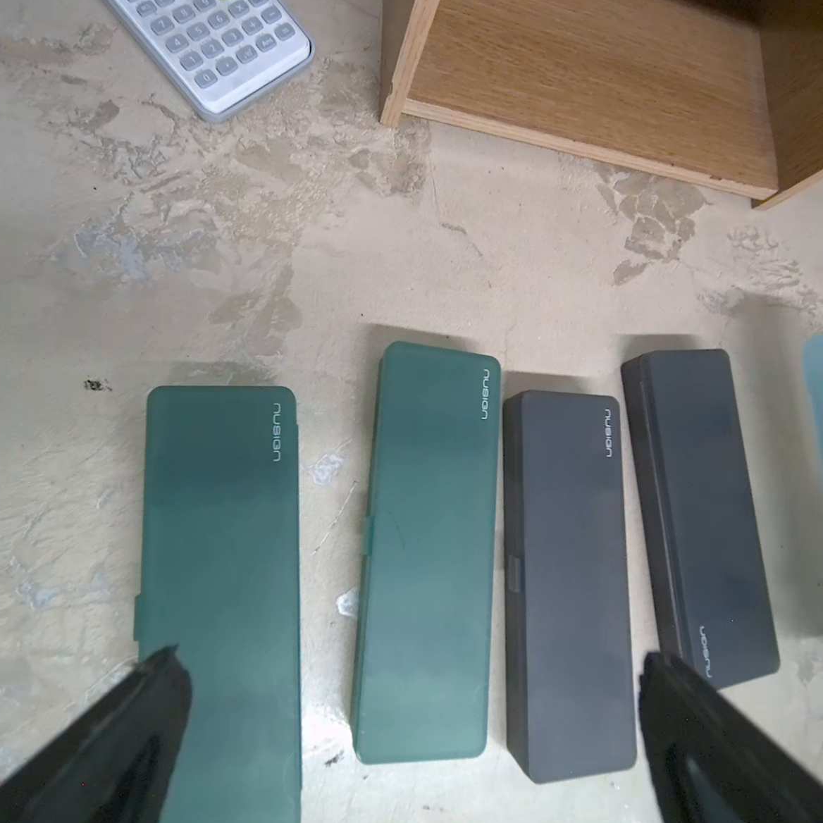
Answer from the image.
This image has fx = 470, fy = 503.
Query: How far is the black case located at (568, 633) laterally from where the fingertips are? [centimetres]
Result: right by 8.2 cm
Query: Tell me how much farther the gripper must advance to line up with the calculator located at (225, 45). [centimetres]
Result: ~25.6 cm
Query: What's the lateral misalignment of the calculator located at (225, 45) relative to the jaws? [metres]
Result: left by 0.106 m
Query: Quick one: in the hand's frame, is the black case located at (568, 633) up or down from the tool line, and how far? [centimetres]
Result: down by 13.1 cm
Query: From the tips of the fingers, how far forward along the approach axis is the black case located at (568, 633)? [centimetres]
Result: ~11.6 cm
